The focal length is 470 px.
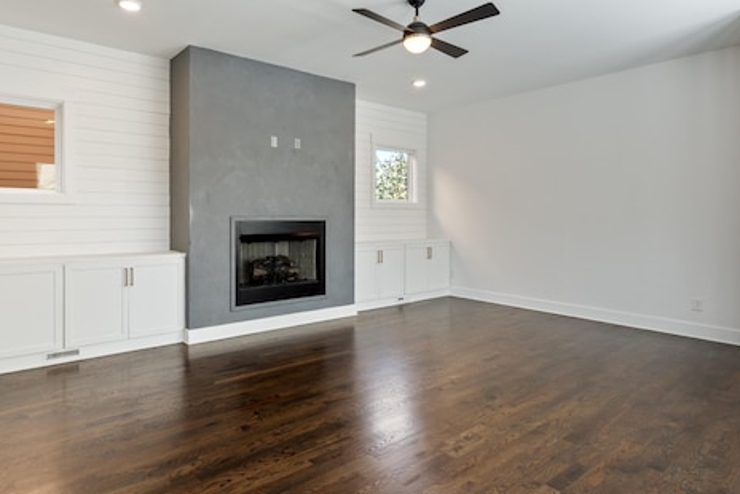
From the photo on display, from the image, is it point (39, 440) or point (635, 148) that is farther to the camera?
point (635, 148)

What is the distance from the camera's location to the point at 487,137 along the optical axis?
23.3 ft

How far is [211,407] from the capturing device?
3294 mm

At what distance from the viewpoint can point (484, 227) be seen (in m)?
7.24

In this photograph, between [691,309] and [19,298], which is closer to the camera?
[19,298]

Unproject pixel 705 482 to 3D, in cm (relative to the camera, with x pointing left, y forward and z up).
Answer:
(-166, 249, -116)

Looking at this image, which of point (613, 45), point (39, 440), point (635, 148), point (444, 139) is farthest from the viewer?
point (444, 139)

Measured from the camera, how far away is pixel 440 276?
25.1 feet

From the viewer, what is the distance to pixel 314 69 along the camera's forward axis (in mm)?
5475

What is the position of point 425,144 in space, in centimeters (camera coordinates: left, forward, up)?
(-92, 793, 174)

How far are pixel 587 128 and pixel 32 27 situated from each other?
618 cm

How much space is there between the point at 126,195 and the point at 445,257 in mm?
4736

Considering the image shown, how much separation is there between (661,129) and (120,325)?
241 inches

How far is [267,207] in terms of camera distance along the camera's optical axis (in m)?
5.36

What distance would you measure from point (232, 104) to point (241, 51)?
1.82ft

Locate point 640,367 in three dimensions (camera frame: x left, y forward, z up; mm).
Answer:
(-2354, 4294, -1041)

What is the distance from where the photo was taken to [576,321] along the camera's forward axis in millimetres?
6039

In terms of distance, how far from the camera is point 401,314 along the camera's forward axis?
6356 millimetres

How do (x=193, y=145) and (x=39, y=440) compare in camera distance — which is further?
(x=193, y=145)

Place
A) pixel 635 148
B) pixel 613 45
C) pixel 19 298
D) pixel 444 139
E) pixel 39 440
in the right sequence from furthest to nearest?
1. pixel 444 139
2. pixel 635 148
3. pixel 613 45
4. pixel 19 298
5. pixel 39 440

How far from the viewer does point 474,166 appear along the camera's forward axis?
729 cm

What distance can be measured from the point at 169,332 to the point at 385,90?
410 centimetres

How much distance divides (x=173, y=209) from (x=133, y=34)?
1817mm
